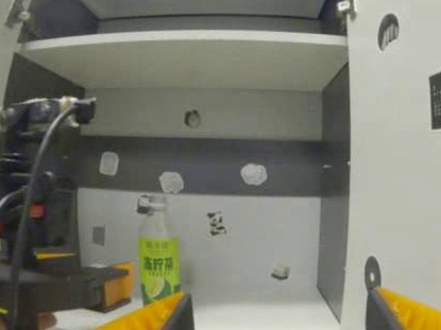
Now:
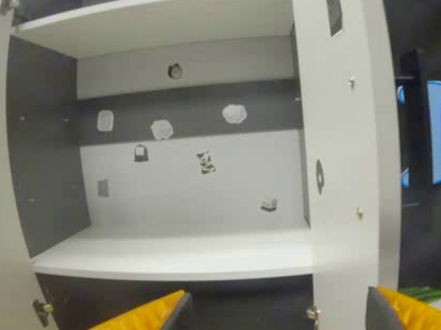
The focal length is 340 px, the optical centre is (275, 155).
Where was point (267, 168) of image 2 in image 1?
[282, 235]
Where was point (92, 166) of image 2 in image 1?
[90, 210]
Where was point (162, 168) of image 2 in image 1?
[166, 223]
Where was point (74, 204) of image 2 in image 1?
[66, 251]
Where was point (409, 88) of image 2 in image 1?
hidden
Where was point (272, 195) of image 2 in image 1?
[285, 263]
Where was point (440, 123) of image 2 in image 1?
out of view
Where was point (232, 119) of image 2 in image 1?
[250, 179]
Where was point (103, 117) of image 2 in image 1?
[107, 159]
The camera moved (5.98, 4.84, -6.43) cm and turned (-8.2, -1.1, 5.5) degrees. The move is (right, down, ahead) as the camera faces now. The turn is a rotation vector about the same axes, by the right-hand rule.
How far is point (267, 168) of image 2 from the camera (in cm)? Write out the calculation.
Match in image 1: (282, 235)
Lens distortion: too large to triangulate
Depth ≈ 75.7 cm
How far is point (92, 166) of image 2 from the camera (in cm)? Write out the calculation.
Match in image 1: (90, 210)
Lens distortion: too large to triangulate
Depth ≈ 72.1 cm
